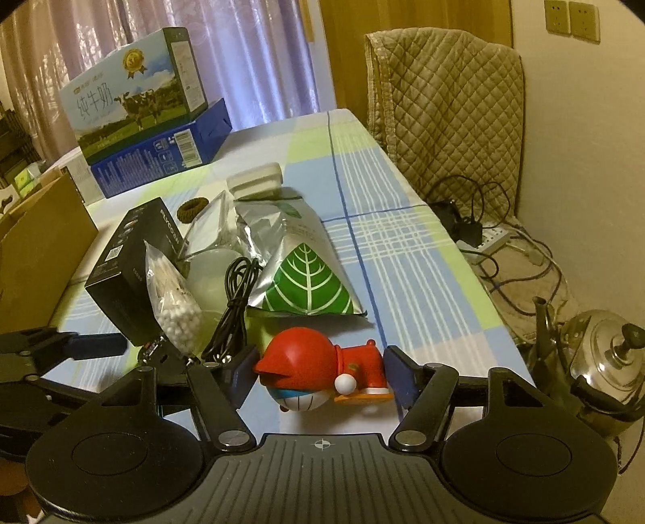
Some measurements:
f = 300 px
1. Is point <339, 312> at a shallower depth than point <113, 201>?
yes
2. quick check: point <520, 59> or point <444, 347> closer to cam?
point <444, 347>
3. Could you tell me how far apart point <150, 309> and point <261, 319> really are in inches?
3.7in
4. If you stretched a string from point <113, 201> straight to point <339, 312>, how long would it be in inches?
23.2in
5. Looking at this photo, what's the depth of point <150, 309> in inches?
8.6in
